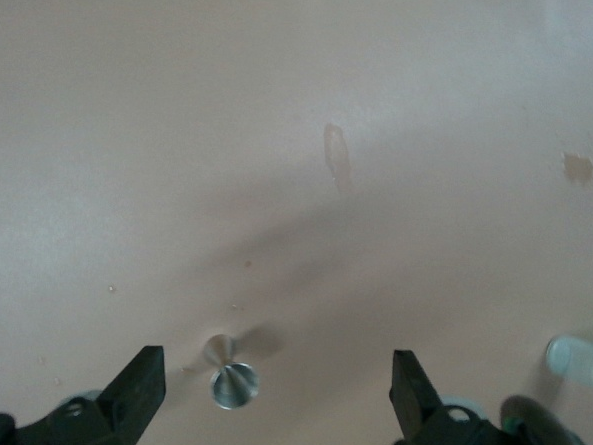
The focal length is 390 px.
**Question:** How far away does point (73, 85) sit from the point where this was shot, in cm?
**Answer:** Roughly 44.8 centimetres.

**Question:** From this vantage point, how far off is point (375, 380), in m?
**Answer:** Looks like 0.585 metres.

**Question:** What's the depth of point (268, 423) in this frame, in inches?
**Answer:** Around 20.9 inches.

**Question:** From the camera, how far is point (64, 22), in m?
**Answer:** It's about 0.445 metres away.

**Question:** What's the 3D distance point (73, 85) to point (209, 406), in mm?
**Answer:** About 428 millimetres.

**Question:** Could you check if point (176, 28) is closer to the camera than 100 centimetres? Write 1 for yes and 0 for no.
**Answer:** 1

